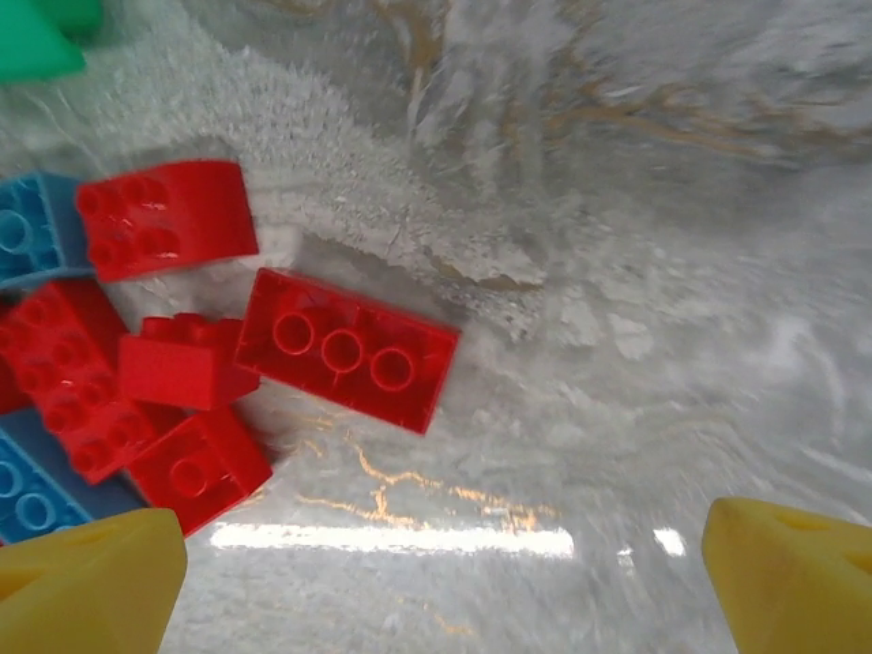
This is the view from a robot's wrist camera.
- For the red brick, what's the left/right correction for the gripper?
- Probably 2.8 centimeters to the left.
